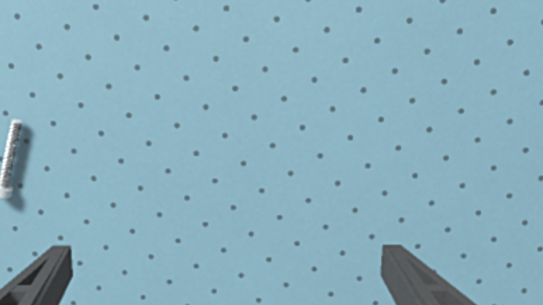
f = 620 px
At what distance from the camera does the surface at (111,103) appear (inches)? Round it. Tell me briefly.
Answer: 9 inches or so.
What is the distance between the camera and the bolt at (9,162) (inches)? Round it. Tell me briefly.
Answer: Roughly 9 inches.
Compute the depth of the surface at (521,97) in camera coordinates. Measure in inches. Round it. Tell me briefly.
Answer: Looks like 9 inches.
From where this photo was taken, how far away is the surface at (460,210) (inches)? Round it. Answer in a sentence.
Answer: The camera is 10 inches from the surface at (460,210).
